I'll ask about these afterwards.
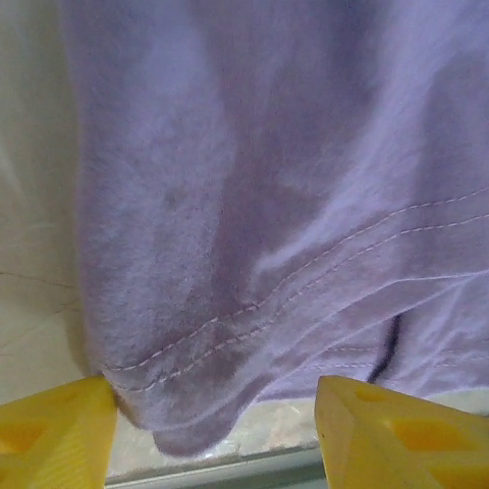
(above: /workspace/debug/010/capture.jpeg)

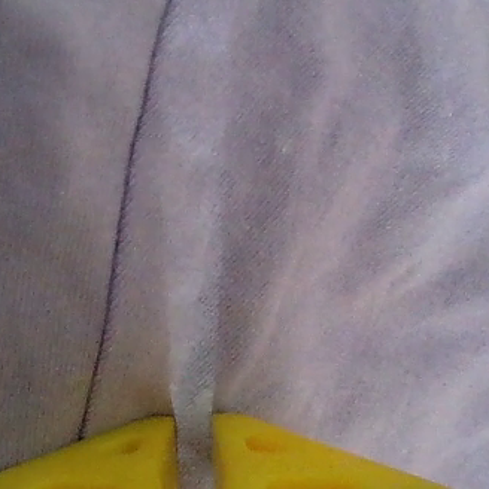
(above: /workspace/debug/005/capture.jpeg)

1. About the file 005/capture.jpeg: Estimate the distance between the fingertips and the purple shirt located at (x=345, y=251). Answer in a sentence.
Measured at the fingertips, my distance to the purple shirt located at (x=345, y=251) is 41 mm.
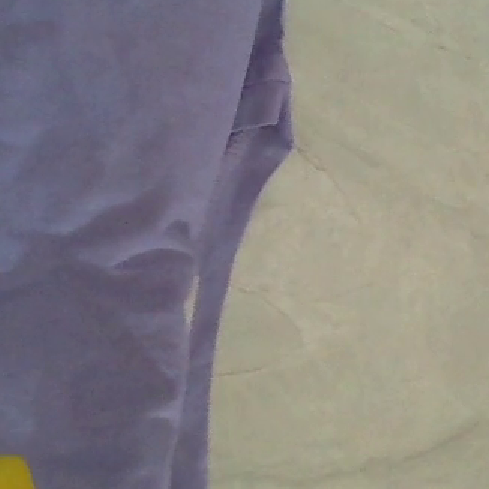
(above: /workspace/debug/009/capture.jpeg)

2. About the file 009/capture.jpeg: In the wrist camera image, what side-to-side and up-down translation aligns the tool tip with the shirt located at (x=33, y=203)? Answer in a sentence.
The planar move that aligns the end effector with the shirt located at (x=33, y=203) is 93 mm to the left and 8 mm up.
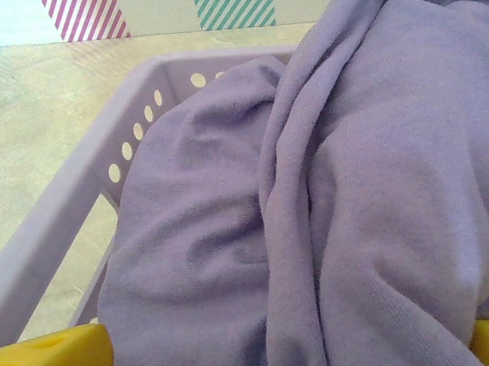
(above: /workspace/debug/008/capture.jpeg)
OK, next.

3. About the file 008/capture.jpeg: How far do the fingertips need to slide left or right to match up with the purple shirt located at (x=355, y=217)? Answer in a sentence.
The sideways correction needed to align the end effector with the purple shirt located at (x=355, y=217) is 16 mm to the right.
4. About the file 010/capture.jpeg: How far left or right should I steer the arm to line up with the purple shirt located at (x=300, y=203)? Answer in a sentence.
The left-right offset of the purple shirt located at (x=300, y=203) with respect to the end effector is 18 mm to the right.
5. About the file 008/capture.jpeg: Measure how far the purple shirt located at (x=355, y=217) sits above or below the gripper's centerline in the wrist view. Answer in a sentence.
The up/down move of the end effector in its own frame that lines it up with the purple shirt located at (x=355, y=217) is 36 mm up.
